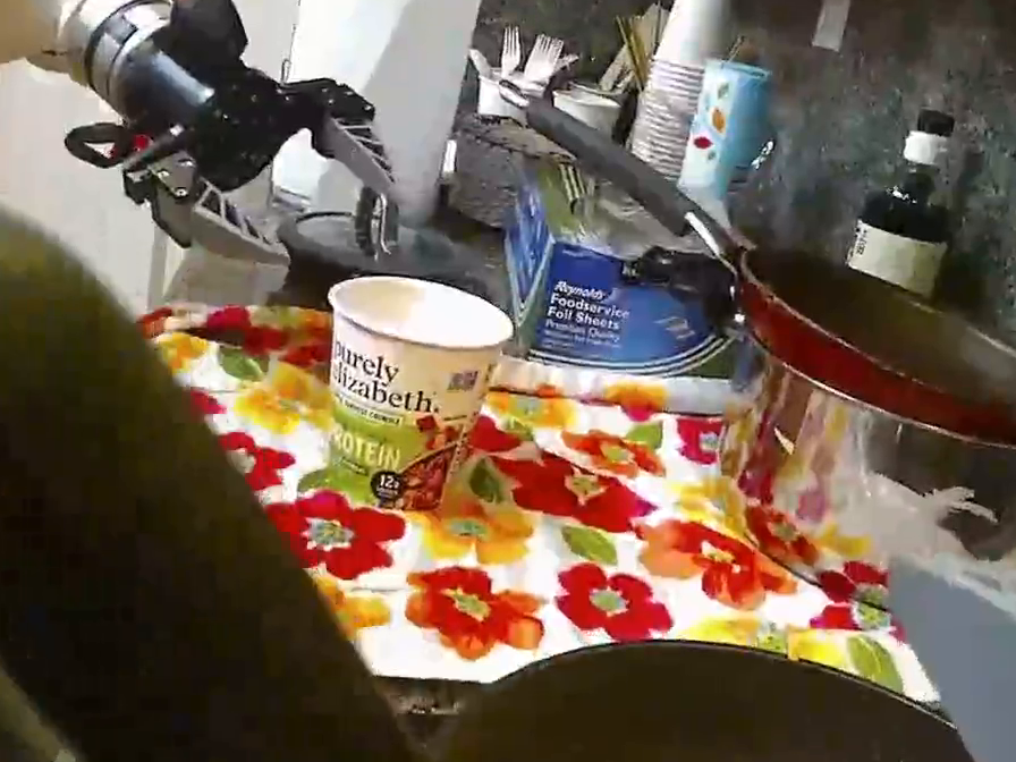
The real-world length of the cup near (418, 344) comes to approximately 0.105 m.
